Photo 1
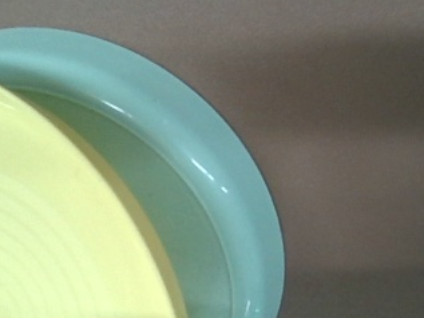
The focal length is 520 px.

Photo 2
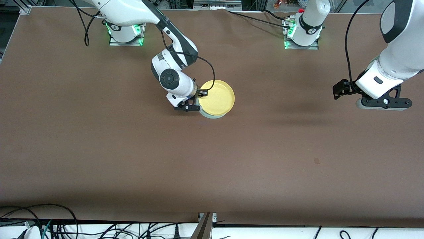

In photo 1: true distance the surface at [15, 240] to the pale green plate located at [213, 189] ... 0.07 m
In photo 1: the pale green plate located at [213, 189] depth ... 0.18 m
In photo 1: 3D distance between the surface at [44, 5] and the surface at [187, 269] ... 0.11 m
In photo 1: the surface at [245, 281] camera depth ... 0.19 m
